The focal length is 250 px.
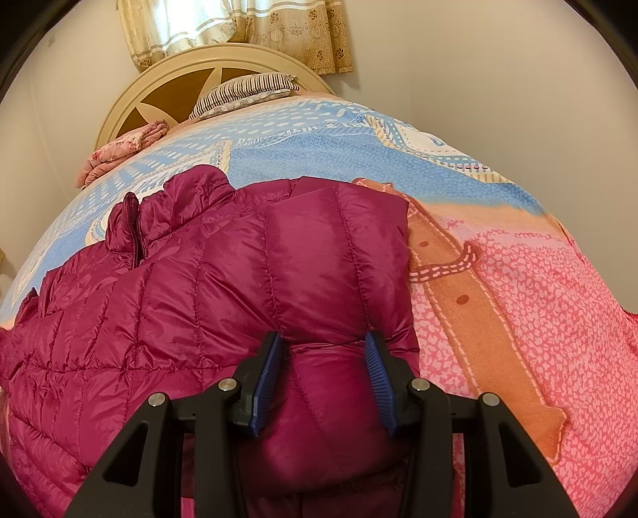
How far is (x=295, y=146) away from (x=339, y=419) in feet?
1.228

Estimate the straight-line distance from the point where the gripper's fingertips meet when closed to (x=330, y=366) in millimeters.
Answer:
23

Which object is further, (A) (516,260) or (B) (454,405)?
(A) (516,260)

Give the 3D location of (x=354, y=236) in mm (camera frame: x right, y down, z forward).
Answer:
(18, -20, 131)

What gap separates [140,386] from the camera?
0.096 metres

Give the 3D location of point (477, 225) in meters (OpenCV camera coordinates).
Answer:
(0.131, -0.041, 0.175)

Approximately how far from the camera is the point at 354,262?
0.123m

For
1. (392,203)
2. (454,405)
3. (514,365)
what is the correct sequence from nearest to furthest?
(454,405), (514,365), (392,203)

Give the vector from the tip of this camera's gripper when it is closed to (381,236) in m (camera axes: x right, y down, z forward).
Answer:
(0.031, -0.057, 0.002)

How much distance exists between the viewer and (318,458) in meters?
0.073

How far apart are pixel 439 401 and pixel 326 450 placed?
0.152 feet

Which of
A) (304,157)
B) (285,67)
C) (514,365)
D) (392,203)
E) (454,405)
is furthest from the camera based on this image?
(285,67)

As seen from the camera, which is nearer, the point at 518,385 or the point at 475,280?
the point at 518,385

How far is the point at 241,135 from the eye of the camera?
48.1 centimetres

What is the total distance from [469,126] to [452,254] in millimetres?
1369

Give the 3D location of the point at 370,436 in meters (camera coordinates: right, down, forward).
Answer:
(0.019, 0.063, 0.079)

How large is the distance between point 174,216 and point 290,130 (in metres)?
0.336

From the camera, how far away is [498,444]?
0.042m

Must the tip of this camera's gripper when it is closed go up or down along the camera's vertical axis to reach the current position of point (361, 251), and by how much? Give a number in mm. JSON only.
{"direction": "up", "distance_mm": 48}

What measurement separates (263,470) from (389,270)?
0.108 metres

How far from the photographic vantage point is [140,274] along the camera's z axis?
137 mm

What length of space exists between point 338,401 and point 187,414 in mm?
60

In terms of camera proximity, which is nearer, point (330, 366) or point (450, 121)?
point (330, 366)

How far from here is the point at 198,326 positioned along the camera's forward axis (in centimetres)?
11.7

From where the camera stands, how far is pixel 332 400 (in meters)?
0.094

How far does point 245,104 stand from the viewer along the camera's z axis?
97.8 cm

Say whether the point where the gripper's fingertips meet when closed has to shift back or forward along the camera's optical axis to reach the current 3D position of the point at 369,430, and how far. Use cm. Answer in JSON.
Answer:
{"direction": "back", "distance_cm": 4.8}
